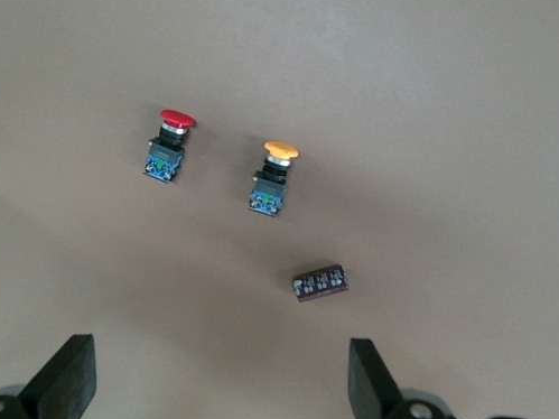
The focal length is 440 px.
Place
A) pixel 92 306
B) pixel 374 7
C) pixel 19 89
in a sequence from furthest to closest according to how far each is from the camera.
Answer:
pixel 92 306 > pixel 19 89 > pixel 374 7

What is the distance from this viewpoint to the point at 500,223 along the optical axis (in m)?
0.508

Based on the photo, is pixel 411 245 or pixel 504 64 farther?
pixel 411 245

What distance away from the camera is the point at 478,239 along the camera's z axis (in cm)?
51.4

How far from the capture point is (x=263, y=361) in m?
0.577

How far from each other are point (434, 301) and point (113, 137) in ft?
1.427

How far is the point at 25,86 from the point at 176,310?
0.336 m

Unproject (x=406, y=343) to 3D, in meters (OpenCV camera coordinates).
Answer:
(0.157, 0.166, 0.556)

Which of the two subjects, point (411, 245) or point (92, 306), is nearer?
point (411, 245)

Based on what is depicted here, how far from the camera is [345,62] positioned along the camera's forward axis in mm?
469

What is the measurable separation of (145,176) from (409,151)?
31.1 centimetres

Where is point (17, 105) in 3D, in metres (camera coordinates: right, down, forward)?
(-0.321, -0.127, 0.505)

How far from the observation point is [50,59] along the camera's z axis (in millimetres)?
488

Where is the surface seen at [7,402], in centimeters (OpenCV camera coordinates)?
(-7.1, 5.0, 11.0)

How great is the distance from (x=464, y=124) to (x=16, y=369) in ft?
2.227

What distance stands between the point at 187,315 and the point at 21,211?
0.836ft

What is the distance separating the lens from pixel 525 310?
534mm

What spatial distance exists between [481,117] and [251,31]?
267 mm

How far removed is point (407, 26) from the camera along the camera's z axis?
0.456 metres

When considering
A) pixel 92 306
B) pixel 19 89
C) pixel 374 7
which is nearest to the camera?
pixel 374 7

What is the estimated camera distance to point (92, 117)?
50.3cm

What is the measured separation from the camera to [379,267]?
0.531 metres

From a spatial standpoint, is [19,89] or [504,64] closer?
[504,64]
